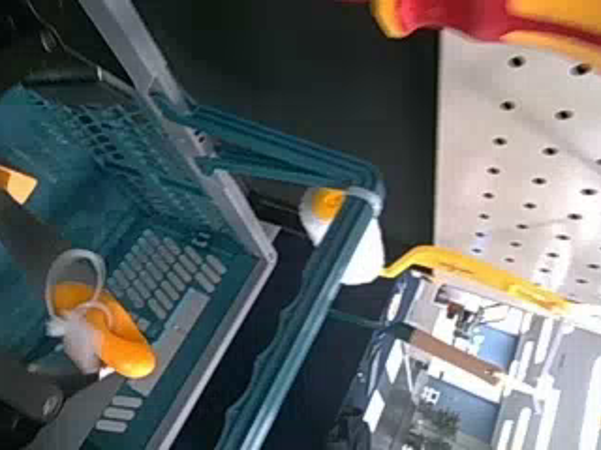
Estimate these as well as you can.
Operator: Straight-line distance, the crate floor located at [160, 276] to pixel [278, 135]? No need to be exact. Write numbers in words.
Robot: Twenty-one centimetres.
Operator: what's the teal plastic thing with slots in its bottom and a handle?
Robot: It's a plastic basket.
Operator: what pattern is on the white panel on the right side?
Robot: rows of round dark holes
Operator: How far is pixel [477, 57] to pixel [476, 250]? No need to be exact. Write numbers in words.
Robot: Twenty-one centimetres.
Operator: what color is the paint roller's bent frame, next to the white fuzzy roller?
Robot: The bent frame is yellow.
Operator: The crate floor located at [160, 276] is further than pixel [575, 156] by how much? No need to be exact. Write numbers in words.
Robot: Thirteen centimetres.
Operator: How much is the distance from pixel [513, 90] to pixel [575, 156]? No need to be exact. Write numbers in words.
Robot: Six centimetres.
